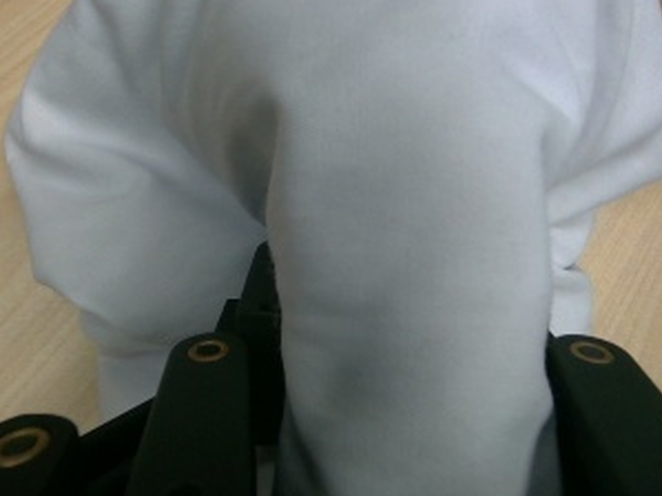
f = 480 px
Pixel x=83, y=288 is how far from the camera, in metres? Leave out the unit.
0.103
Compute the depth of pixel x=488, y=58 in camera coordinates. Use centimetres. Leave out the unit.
6.2
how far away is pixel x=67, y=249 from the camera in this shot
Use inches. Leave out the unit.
4.0
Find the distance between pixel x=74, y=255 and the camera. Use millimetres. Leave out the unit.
102
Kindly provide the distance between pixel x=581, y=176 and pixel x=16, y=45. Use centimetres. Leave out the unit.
15.5
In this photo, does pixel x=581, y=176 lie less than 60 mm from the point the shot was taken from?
no
